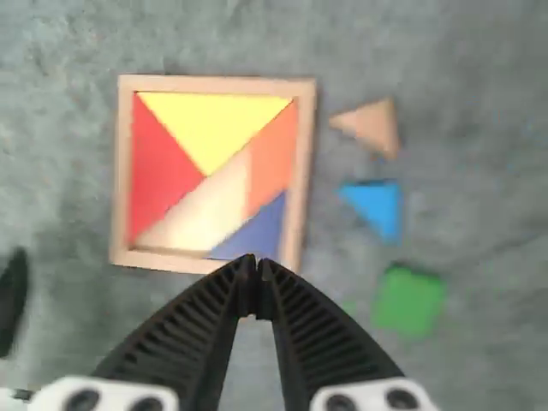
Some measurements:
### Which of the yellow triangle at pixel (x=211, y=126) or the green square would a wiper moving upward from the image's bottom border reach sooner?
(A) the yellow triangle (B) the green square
B

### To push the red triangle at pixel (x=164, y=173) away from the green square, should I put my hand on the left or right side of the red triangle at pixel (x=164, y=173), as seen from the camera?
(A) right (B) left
A

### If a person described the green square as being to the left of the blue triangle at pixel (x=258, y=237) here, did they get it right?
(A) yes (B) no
B

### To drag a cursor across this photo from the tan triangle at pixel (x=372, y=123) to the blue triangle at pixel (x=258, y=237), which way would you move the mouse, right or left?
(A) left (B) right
A

